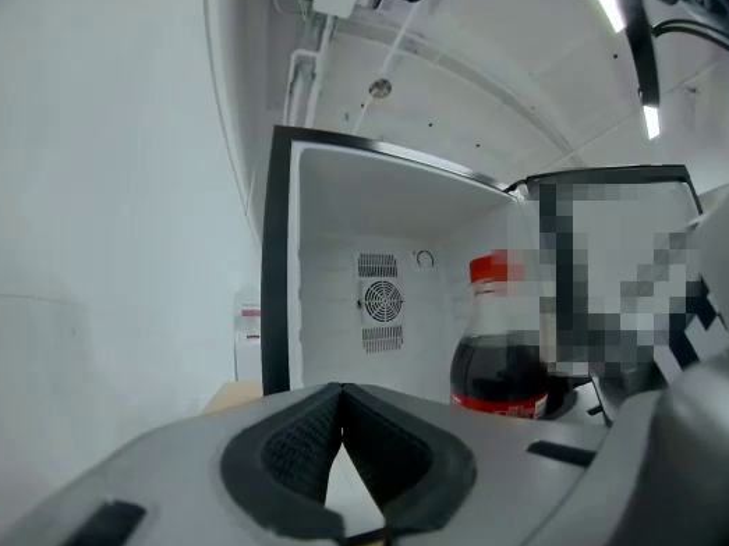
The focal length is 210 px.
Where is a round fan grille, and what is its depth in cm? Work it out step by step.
Position in the image: (384, 301)
Edges: (373, 282), (392, 320)
Apparent span = sqrt((392 - 373)**2 + (320 - 282)**2) = 42 px
True span ~ 8.4 cm
Distance = focal length * true span / apparent span = 210 * 8.4 / 42 = 42.0 cm
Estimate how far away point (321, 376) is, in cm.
36.0
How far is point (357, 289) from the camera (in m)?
0.400
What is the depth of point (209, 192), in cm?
84.9
